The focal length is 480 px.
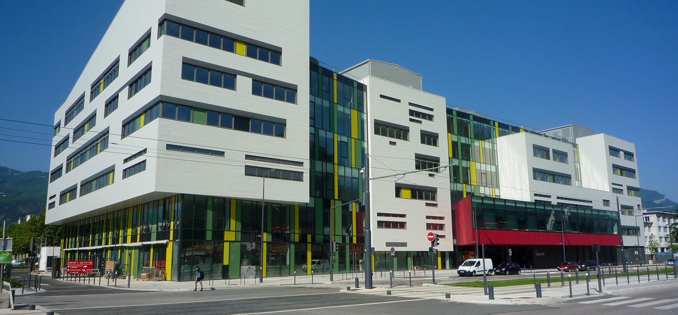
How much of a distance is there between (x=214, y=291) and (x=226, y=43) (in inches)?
931

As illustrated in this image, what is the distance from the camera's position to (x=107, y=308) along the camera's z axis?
18000mm

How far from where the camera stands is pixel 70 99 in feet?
230

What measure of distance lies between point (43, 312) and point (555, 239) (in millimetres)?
67104

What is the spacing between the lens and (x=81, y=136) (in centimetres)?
6153

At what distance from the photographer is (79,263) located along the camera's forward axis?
1729 inches

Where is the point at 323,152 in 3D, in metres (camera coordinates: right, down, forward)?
(-1.65, -0.51, 52.78)

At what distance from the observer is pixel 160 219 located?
1697 inches

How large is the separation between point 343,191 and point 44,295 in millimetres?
32911

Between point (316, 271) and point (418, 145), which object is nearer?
point (316, 271)

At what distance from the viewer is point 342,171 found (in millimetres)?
54844

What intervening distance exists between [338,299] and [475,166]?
168 feet

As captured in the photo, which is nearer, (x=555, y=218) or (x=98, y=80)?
(x=98, y=80)

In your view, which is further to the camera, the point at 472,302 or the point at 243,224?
the point at 243,224

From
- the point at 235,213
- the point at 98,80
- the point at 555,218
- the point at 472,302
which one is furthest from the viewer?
the point at 555,218

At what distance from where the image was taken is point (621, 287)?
2573 centimetres

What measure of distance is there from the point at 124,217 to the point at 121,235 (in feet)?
6.19

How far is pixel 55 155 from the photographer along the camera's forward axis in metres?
72.5

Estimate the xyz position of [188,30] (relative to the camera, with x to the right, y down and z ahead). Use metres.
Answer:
(-13.21, -11.19, 42.47)

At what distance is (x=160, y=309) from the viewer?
703 inches

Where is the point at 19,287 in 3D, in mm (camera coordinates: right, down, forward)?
(-19617, 7961, 29672)

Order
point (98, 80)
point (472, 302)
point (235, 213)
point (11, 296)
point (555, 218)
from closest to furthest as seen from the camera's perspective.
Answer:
1. point (11, 296)
2. point (472, 302)
3. point (235, 213)
4. point (98, 80)
5. point (555, 218)

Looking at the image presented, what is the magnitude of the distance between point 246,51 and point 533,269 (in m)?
47.1
